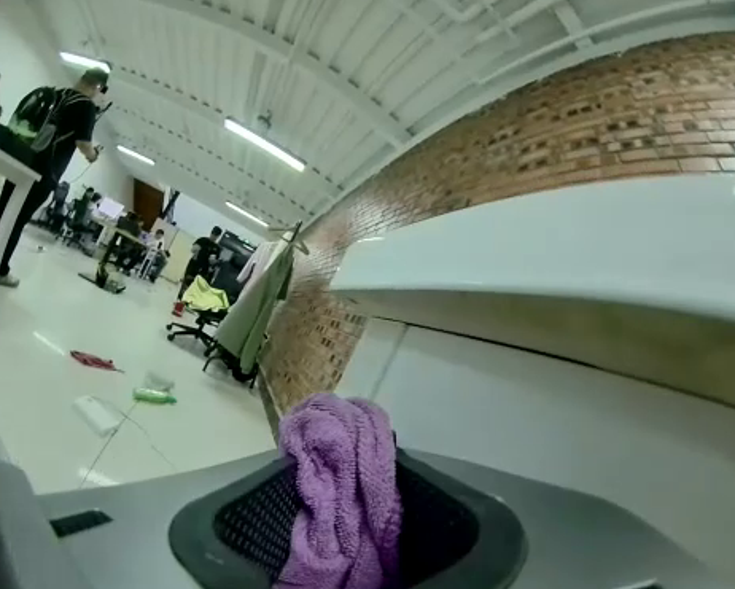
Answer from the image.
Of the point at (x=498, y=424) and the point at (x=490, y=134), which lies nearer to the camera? The point at (x=498, y=424)
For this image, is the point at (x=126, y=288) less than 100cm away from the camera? No
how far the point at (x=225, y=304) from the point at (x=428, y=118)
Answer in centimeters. About 265.7cm
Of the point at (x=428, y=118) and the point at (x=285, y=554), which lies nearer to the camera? The point at (x=285, y=554)
